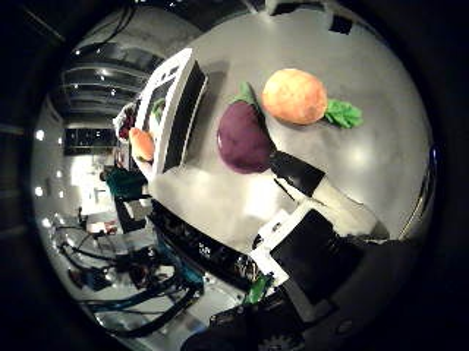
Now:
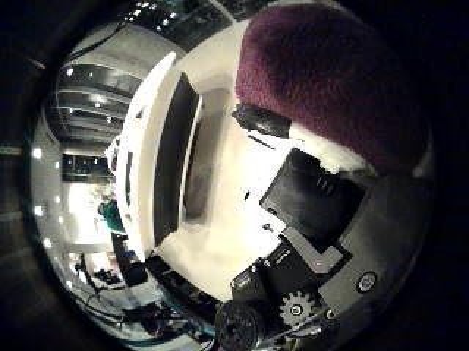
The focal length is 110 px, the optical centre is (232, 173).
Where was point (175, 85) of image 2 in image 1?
[190, 71]
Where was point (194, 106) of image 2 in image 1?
[200, 84]
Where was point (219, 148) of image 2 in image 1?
[214, 112]
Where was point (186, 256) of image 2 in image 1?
[182, 193]
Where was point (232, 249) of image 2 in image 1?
[214, 178]
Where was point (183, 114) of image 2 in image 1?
[193, 89]
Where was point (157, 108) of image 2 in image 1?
[179, 84]
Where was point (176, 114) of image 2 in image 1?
[189, 88]
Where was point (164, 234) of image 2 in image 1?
[171, 166]
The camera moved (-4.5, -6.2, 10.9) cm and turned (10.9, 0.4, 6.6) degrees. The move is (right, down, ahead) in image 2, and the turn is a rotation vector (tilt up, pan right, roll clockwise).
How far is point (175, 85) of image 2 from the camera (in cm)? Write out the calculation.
In image 1: (190, 71)
Lens distortion: too large to triangulate
Depth ≈ 11.9 cm
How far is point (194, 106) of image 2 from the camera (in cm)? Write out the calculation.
In image 1: (200, 84)
Lens distortion: too large to triangulate
Depth ≈ 18.2 cm
